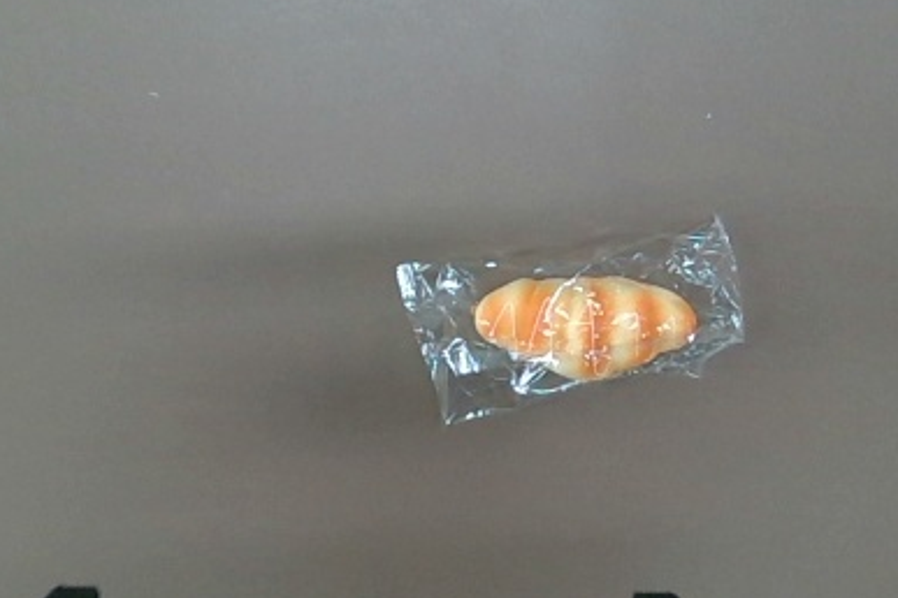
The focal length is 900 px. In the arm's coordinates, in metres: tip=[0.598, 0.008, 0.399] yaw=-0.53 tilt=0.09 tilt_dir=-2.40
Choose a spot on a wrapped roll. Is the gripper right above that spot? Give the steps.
Wrapped roll: pixel (578, 323)
Going straight down, the gripper lands at: (419, 197)
Offset right in the picture ≈ 0.095 m
Offset up in the picture ≈ -0.069 m
Picture right, in the arm's axes = (cos(yaw), sin(yaw)) = (cos(-0.53), sin(-0.53)) = (0.863, -0.506)
Picture up, in the arm's axes = (-sin(yaw), cos(yaw)) = (0.506, 0.863)
Move = offset right × picture right + offset up × picture up = 0.095 × (0.863, -0.506) + (-0.069) × (0.506, 0.863) = (0.047, -0.108) m
Goal = tip + move = (0.598, 0.008) + (0.047, -0.108) = (0.645, -0.100) m
Distance to move = √(0.047² + (-0.108)²) = 0.118 m
Lined up (within 0.02 m)? 0.118 ≥ 0.02, so no
